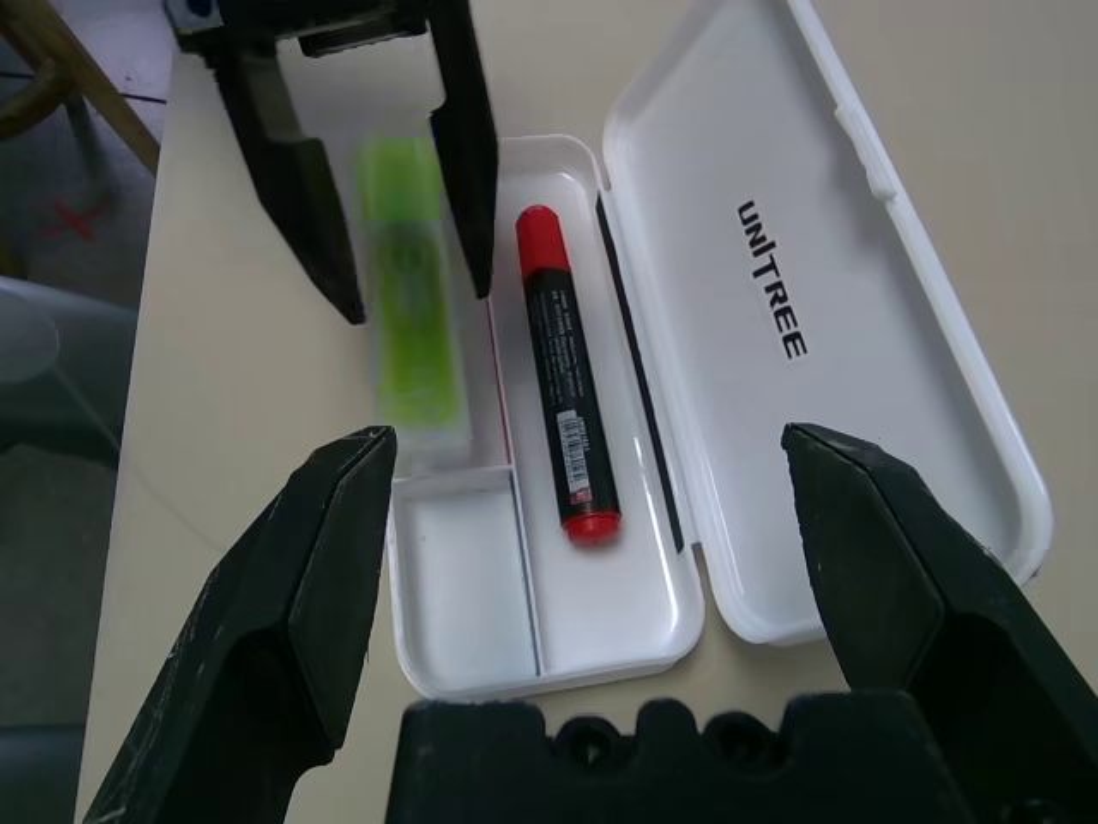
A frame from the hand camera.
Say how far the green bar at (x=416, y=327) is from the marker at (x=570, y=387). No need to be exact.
Approximately 5 centimeters.
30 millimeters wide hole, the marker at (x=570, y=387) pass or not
Yes.
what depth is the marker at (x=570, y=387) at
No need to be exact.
That's 21 centimeters.
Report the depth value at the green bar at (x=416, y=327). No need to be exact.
Roughly 20 centimeters from the viewpoint.
